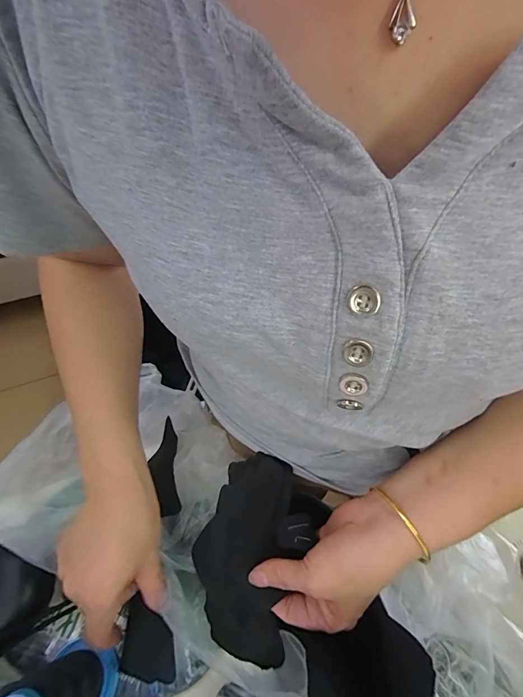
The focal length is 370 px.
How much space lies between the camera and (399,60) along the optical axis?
0.385 feet

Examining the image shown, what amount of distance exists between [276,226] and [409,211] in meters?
0.050

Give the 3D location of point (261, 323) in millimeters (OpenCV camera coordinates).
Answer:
(0, -11, 159)

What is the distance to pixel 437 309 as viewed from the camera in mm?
134

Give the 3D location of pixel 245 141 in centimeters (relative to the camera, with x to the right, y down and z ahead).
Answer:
(-0.6, -8.0, 14.0)

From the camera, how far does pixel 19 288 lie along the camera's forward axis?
1.268 meters

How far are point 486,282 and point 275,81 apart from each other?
0.098 m

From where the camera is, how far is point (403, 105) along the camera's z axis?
0.408 ft

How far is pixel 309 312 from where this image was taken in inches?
5.98

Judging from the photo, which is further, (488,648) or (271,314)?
(488,648)

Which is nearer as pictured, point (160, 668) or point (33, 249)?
point (33, 249)

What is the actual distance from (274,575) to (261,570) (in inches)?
0.53

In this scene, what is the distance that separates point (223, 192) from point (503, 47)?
103 mm

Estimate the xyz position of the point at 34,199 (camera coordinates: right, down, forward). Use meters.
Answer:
(-0.145, -0.096, 0.239)

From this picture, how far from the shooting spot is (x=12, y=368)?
133.6 centimetres

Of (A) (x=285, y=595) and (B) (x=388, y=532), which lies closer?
(B) (x=388, y=532)

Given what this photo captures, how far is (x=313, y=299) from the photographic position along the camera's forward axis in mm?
149

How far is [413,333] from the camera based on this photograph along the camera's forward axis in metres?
0.141

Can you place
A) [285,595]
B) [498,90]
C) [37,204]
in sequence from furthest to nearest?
[285,595]
[37,204]
[498,90]

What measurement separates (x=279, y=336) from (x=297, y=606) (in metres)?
0.243

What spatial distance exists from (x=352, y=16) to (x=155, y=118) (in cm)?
7.7

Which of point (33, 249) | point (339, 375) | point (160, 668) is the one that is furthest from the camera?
point (160, 668)

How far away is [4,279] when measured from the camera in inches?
47.65
